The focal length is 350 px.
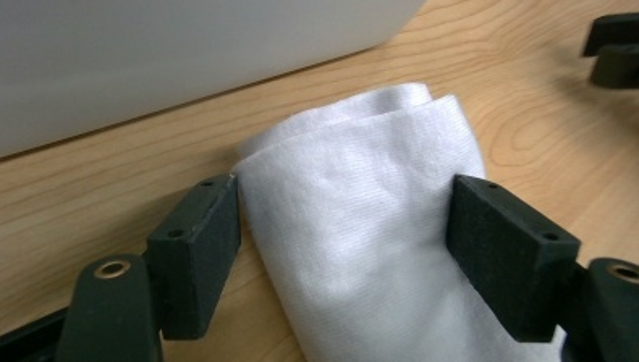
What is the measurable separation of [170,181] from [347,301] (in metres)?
0.083

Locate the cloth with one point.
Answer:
[356,228]

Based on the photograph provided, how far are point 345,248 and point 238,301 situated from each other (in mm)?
55

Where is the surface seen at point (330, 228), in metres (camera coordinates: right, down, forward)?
(0.003, 0.014, 0.102)

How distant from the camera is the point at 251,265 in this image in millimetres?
136

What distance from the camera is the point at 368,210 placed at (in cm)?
10.9

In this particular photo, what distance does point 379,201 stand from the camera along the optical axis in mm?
111

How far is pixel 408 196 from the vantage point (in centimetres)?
11.6

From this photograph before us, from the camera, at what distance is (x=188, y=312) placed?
0.243 ft

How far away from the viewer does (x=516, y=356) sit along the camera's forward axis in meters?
0.117

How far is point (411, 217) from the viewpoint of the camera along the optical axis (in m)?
0.117

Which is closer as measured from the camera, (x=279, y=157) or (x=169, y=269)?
(x=169, y=269)

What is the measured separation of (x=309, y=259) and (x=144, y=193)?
0.072 metres

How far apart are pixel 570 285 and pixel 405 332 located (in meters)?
0.049

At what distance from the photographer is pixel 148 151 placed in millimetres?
137

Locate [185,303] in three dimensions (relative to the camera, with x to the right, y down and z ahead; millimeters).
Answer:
(-28, 26, 74)

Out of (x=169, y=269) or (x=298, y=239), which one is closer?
(x=169, y=269)
